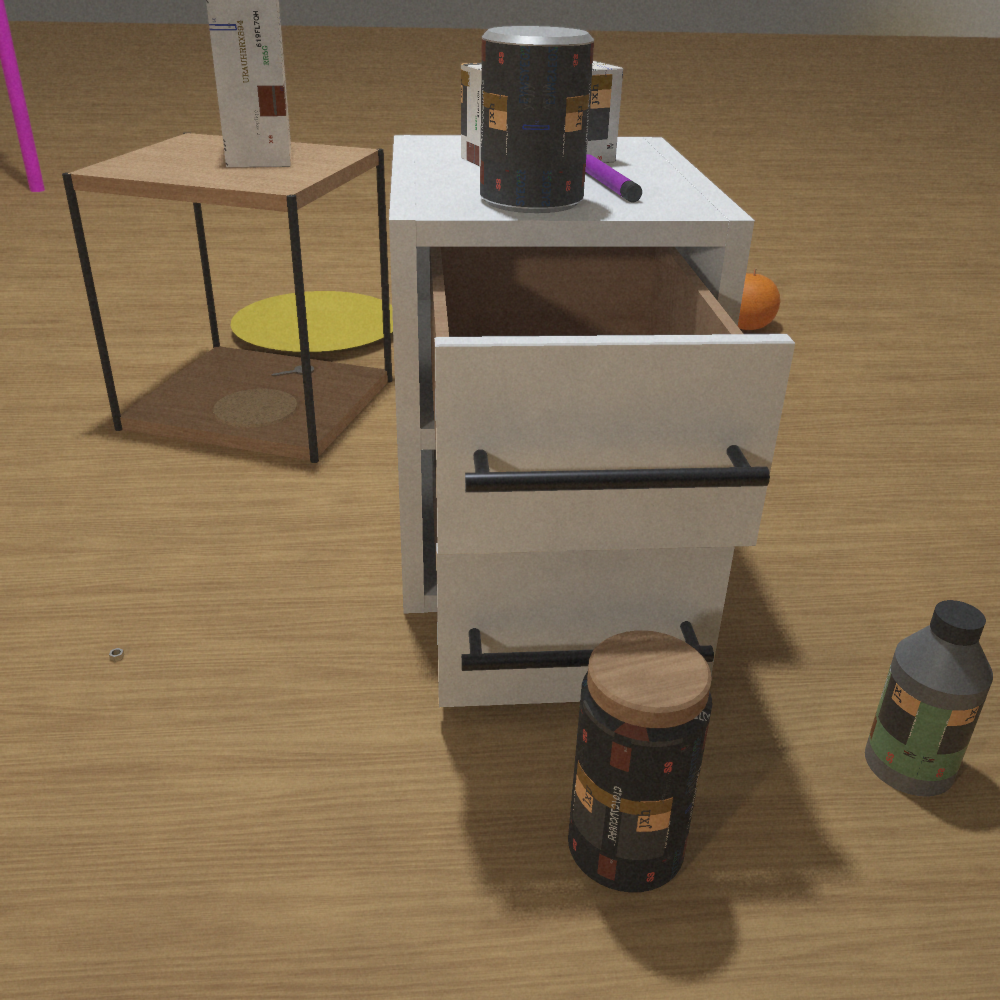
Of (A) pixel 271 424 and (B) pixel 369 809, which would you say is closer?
(B) pixel 369 809

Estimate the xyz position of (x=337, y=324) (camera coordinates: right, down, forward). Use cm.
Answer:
(-22.9, -24.7, 135.7)

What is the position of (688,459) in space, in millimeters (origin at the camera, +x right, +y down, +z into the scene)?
(109, -23, 558)

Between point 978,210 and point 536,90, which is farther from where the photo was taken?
point 978,210

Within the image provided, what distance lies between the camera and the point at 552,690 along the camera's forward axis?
68.8 cm

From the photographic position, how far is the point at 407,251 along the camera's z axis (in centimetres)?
65.0

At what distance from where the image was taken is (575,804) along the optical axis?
1.890ft

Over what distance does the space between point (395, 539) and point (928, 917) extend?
1.732ft

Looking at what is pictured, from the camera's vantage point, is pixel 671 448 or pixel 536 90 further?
pixel 536 90

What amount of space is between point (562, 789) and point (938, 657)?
257 millimetres

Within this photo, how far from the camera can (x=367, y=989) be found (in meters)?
0.53

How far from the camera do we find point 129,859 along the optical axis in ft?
1.95

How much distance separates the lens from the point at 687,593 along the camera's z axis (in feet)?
2.14

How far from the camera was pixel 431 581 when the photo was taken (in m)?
0.82

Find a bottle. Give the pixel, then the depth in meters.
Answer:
(931, 702), 0.614 meters

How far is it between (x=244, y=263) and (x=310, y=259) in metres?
0.11

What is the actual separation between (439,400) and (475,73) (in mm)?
358

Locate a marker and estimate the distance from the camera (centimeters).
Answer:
[613, 179], 71.0 centimeters

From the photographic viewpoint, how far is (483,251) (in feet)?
2.54
